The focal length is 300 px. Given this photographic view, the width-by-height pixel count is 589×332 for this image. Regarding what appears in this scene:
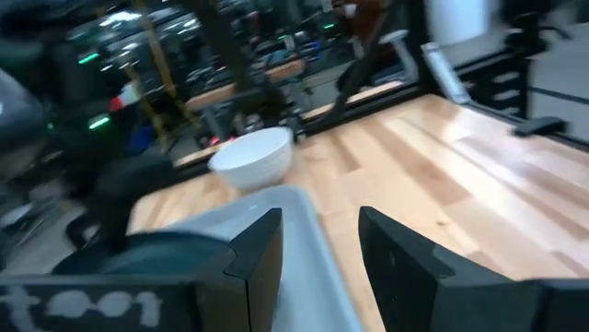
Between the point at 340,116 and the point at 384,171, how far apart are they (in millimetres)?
257

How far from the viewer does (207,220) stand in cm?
48.4

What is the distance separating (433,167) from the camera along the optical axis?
0.429 meters

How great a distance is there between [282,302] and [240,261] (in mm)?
268

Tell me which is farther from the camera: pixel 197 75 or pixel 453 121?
pixel 197 75

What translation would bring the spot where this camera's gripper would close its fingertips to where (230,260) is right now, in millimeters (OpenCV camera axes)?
(-25, 1, -43)

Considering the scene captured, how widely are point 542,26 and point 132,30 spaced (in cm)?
419.6

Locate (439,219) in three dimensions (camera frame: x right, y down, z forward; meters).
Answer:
(0.162, 0.058, 0.337)

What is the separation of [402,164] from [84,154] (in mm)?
407

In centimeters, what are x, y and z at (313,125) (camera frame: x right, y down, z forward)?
(3.9, -9.9, 68.5)

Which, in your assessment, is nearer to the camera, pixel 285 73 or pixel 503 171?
pixel 503 171

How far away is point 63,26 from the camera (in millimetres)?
250

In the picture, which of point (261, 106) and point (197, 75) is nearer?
point (261, 106)

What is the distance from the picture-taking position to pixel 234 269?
0.062 m

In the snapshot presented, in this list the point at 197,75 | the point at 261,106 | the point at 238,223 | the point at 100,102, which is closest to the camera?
the point at 100,102

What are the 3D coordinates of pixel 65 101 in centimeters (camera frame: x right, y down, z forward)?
(-20.1, -5.8, 25.7)

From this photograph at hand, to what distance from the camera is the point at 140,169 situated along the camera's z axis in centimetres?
24.7

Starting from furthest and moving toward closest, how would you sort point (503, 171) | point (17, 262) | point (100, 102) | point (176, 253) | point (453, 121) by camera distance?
point (17, 262) > point (453, 121) > point (503, 171) > point (176, 253) > point (100, 102)

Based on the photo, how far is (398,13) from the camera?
623 millimetres

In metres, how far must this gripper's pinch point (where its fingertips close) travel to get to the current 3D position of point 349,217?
0.294

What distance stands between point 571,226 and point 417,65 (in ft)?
1.576

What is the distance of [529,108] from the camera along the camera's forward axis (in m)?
0.713

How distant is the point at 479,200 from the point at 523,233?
0.064 m

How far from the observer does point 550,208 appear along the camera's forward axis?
0.300m

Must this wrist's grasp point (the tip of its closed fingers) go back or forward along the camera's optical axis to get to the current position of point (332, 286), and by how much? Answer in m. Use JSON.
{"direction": "forward", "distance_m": 0.170}

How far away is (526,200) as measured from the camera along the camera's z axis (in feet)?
1.048

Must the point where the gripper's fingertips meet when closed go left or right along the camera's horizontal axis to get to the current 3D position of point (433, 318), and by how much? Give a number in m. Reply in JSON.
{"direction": "right", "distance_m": 0.018}
